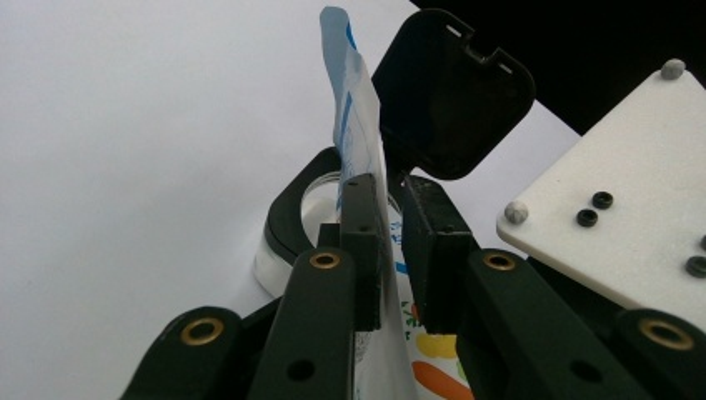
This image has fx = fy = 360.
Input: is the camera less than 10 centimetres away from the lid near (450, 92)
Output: no
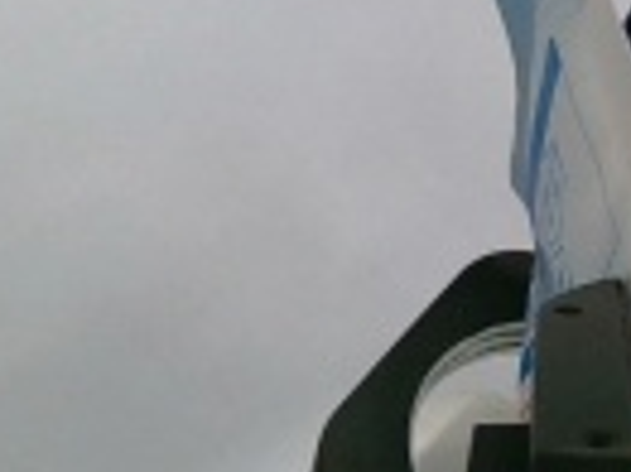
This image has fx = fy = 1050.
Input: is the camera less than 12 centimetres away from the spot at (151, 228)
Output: no
